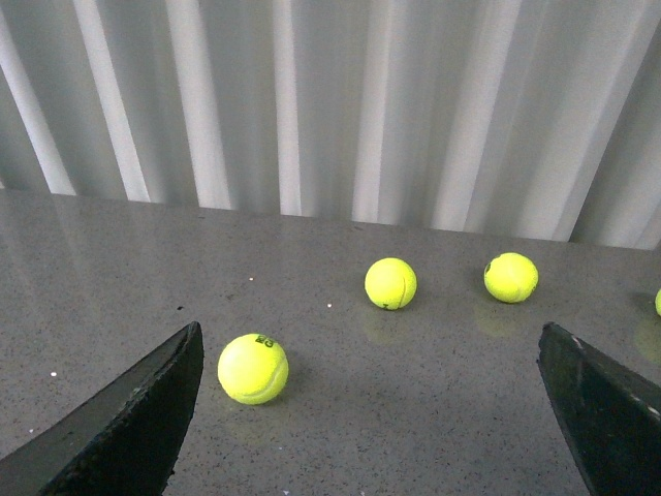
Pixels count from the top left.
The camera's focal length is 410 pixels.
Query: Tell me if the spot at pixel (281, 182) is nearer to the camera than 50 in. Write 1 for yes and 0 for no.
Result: 1
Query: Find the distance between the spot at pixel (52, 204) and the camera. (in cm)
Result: 75.7 cm.
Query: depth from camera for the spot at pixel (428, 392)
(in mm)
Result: 431 mm.
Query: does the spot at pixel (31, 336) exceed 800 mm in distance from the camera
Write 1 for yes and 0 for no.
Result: 0
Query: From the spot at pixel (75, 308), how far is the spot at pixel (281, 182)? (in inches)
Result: 14.8 in.
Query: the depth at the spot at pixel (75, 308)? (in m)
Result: 0.515 m.
